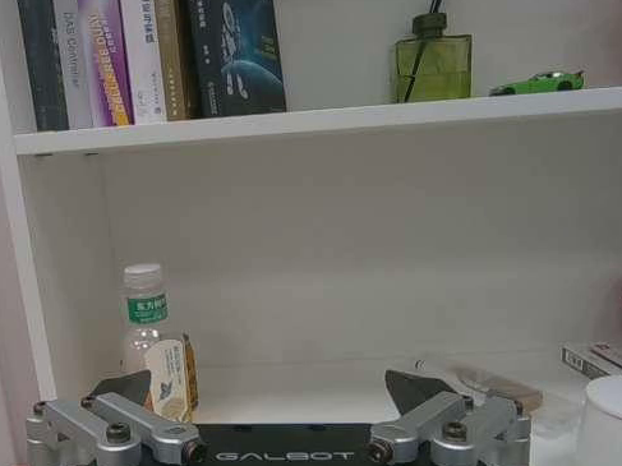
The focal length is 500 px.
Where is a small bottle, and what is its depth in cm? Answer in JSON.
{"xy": [433, 63], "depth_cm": 61.5}
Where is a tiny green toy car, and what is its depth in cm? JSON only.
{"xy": [554, 79], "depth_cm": 47.8}
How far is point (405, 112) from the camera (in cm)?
44.2
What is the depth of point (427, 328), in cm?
73.1
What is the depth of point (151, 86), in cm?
50.1
